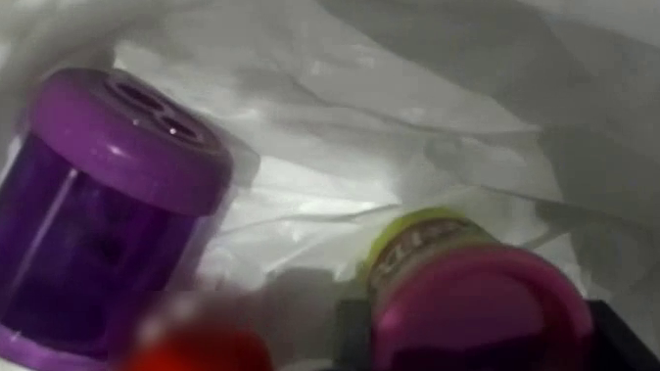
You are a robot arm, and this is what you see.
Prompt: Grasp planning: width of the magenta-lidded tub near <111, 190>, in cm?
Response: 4 cm

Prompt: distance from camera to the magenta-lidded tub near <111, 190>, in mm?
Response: 149 mm

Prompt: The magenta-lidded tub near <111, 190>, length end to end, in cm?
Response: 7 cm

